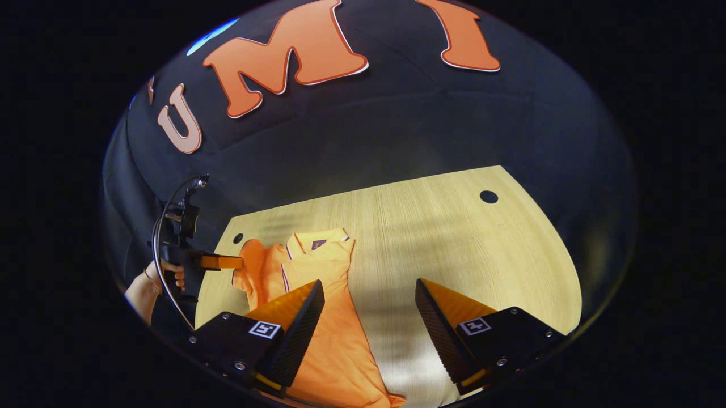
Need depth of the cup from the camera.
no cup in this image
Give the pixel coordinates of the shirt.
column 329, row 317
